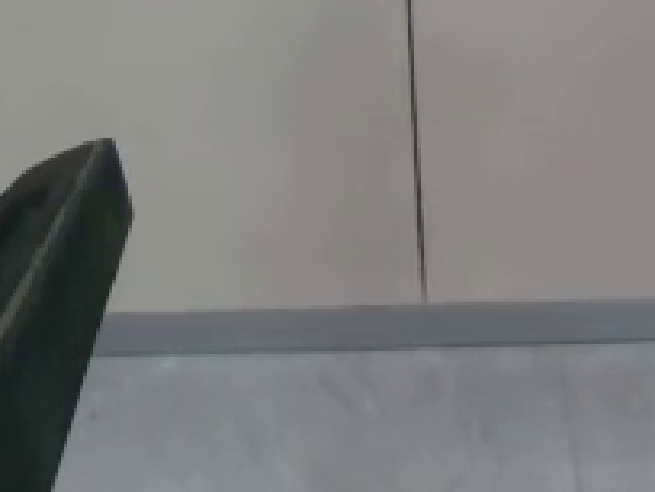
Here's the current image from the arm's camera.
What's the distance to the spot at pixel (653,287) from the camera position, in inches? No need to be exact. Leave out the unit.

35

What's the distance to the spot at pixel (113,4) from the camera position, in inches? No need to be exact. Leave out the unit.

28

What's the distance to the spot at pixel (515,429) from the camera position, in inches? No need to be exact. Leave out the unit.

37

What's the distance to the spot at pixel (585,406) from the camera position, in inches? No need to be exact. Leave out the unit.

37

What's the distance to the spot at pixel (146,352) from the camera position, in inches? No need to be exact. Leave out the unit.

41

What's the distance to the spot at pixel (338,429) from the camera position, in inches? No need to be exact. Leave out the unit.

38

